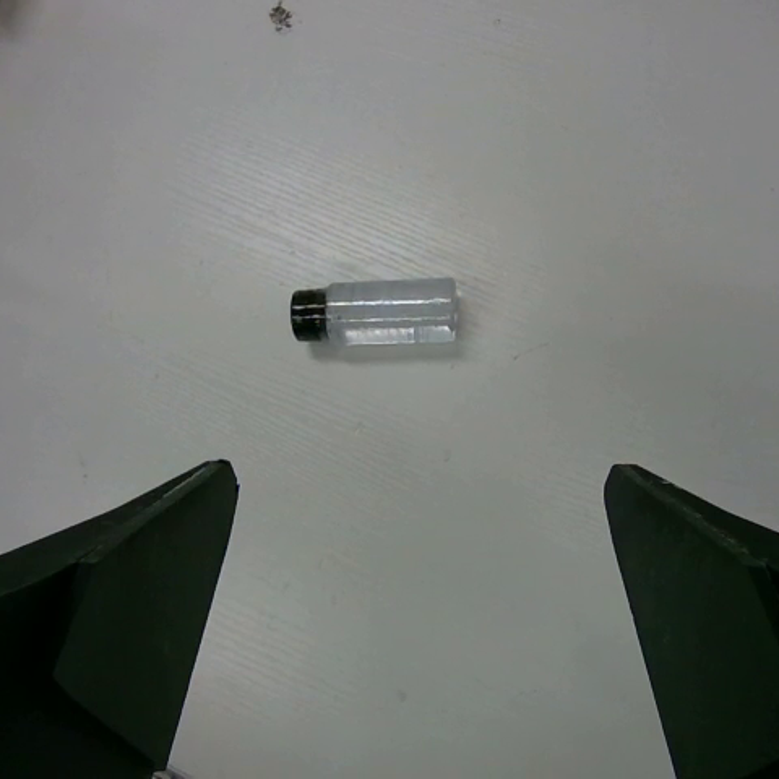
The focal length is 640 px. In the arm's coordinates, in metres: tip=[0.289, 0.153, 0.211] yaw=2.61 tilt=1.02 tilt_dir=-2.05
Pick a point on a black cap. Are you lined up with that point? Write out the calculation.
Black cap: at (309, 301)
Where the gripper would land if it went straight down: (460, 483)
Gap right in the picture ≈ -0.079 m
Gap up in the picture ≈ 0.099 m
Picture right, in the arm's axes = (cos(yaw), sin(yaw)) = (cos(2.61), sin(2.61)) = (-0.862, 0.507)
Picture up, in the arm's axes = (-sin(yaw), cos(yaw)) = (-0.507, -0.862)
Move = gap right × picture right + gap up × picture up = -0.079 × (-0.862, 0.507) + 0.099 × (-0.507, -0.862) = (0.018, -0.125) m
Goal = tip + move = (0.289, 0.153) + (0.018, -0.125) = (0.307, 0.028) m
Distance to move = √(0.018² + (-0.125)²) = 0.126 m
Lined up (within 0.02 m)? 0.126 ≥ 0.02, so no
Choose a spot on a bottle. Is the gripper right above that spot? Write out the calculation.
Bottle: at (416, 309)
Where the gripper would land if it went straight down: (460, 483)
Gap right in the picture ≈ -0.020 m
Gap up in the picture ≈ 0.091 m
Picture right, in the arm's axes = (cos(yaw), sin(yaw)) = (cos(2.61), sin(2.61)) = (-0.862, 0.507)
Picture up, in the arm's axes = (-sin(yaw), cos(yaw)) = (-0.507, -0.862)
Move = gap right × picture right + gap up × picture up = -0.020 × (-0.862, 0.507) + 0.091 × (-0.507, -0.862) = (-0.029, -0.089) m
Goal = tip + move = (0.289, 0.153) + (-0.029, -0.089) = (0.260, 0.064) m
Distance to move = √((-0.029)² + (-0.089)²) = 0.094 m
Lined up (within 0.02 m)? 0.094 ≥ 0.02, so no
